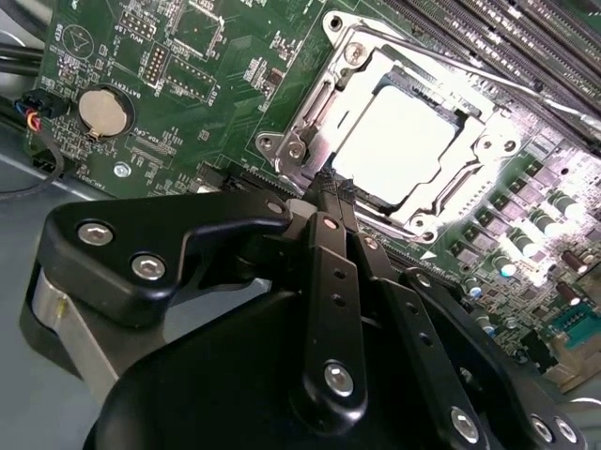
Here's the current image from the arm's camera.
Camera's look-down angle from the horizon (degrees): 60
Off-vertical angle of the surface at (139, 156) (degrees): 90
